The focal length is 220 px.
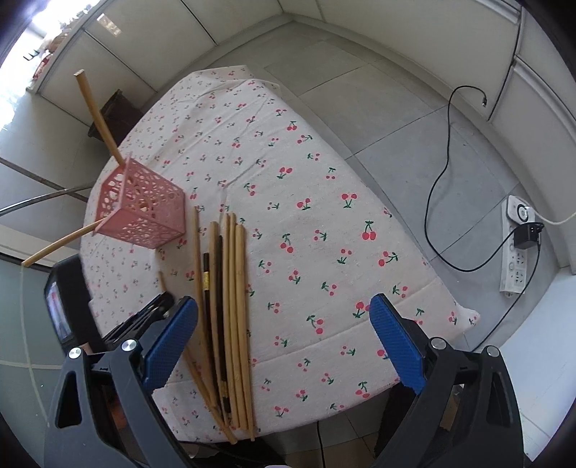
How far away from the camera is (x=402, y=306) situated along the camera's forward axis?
159 mm

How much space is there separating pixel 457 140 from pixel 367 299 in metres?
0.533

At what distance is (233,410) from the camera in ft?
0.577

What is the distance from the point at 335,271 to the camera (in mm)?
187

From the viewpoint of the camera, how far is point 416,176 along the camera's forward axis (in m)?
0.425

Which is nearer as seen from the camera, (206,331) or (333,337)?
(333,337)

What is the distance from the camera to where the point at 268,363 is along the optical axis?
0.186 meters

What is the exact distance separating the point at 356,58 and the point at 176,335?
35.11 inches

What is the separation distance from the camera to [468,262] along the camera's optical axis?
34.4 centimetres

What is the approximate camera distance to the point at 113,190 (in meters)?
0.218

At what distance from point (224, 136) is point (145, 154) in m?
0.195

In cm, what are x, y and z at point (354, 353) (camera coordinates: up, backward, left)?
(-9.8, -16.3, -6.0)

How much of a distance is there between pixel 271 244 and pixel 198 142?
0.685 feet

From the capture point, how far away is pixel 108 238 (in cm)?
34.4

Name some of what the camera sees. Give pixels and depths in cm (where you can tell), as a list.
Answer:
- power strip [513,275]
- dark stool [115,115]: 63.1 cm

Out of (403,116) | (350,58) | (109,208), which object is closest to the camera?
(109,208)

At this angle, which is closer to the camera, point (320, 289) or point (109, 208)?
point (320, 289)

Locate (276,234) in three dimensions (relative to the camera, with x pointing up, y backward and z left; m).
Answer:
(0.003, -0.215, 0.008)
